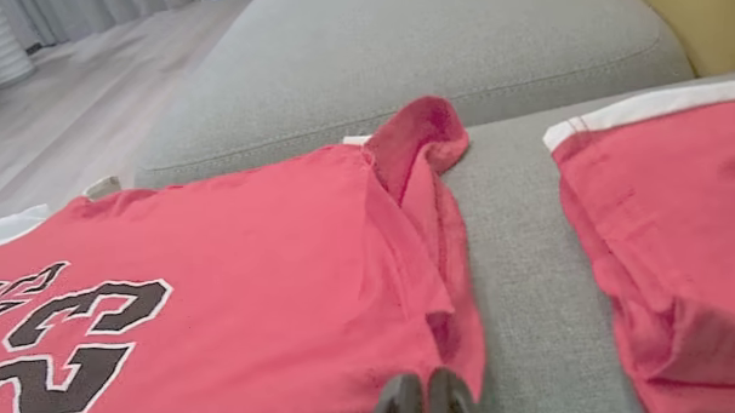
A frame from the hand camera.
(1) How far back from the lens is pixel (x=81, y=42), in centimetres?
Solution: Depth: 358.1 cm.
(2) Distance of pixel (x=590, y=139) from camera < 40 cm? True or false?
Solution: true
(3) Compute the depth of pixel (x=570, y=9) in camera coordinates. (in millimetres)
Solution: Close to 610 mm.
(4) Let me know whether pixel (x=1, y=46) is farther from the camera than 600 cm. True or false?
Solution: false
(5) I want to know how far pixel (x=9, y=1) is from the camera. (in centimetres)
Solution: The camera is 367.3 cm from pixel (x=9, y=1).
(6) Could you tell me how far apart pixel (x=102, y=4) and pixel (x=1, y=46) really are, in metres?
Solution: That's roughly 0.746 m.
